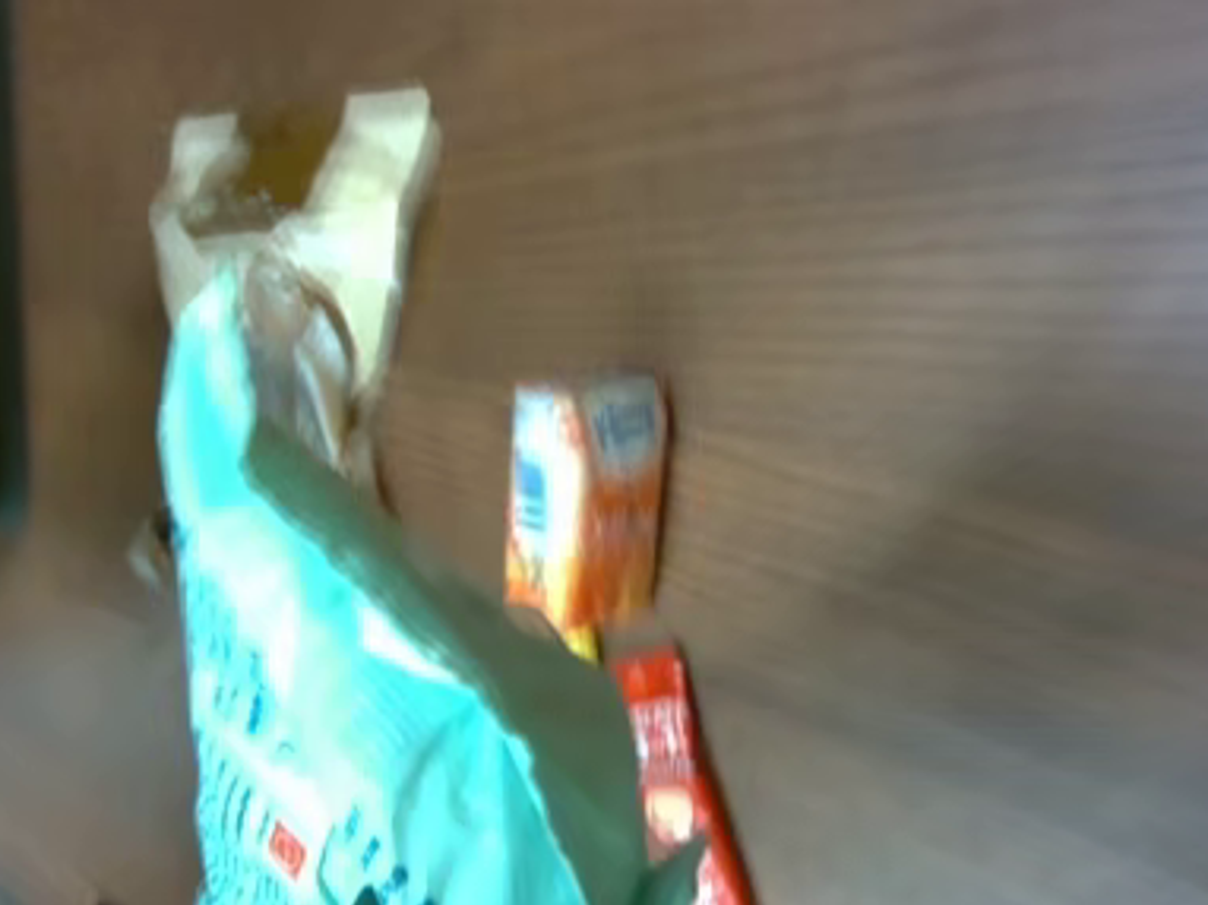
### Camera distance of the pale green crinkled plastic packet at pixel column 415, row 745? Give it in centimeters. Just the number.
8.6

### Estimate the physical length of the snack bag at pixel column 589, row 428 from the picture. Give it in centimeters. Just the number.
7.4

